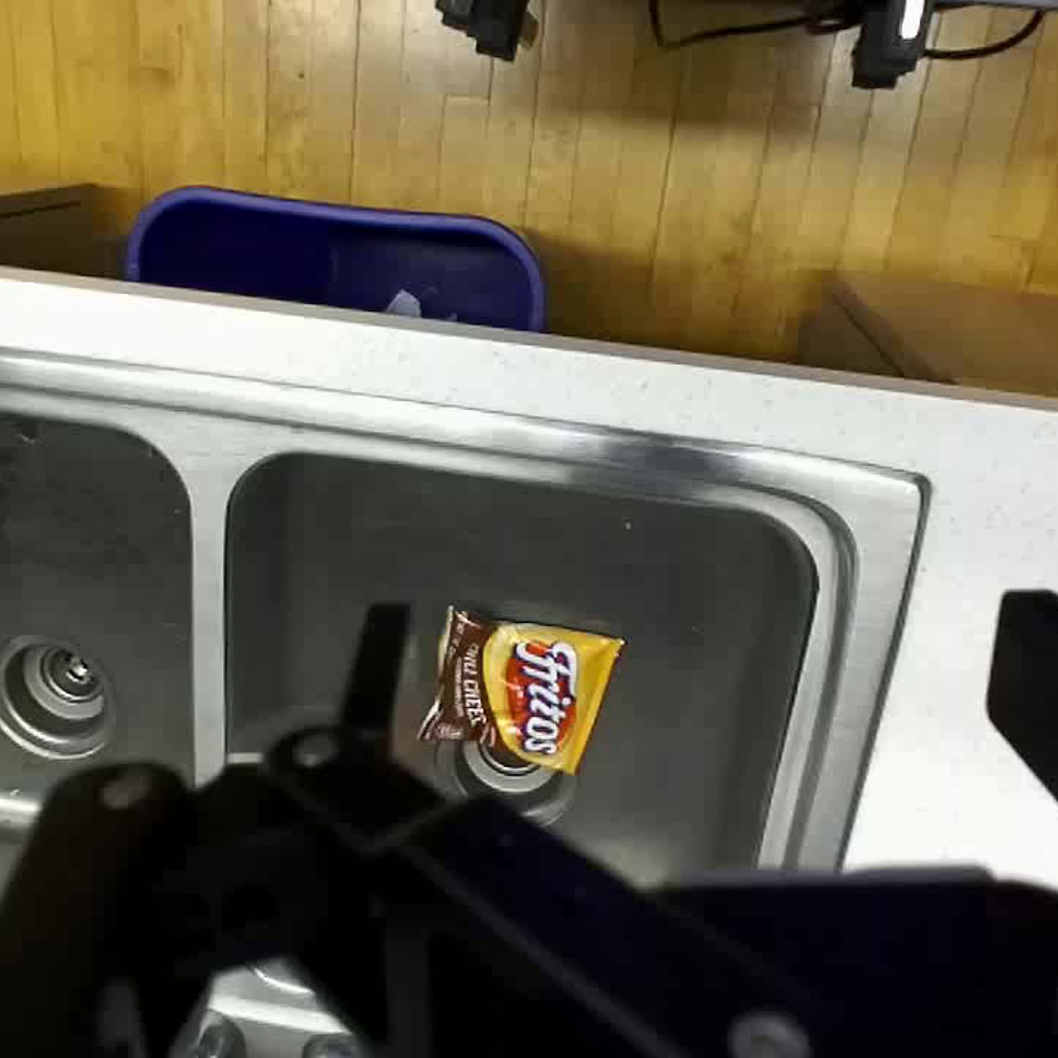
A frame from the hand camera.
Input: Put a dot at the midpoint of the drain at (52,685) and the packet at (522,670): is the drain to the dot's right or left?
Output: left
Input: If the drain were shoved to the left across the picture, would it head toward the middle or the edge?
Output: the edge
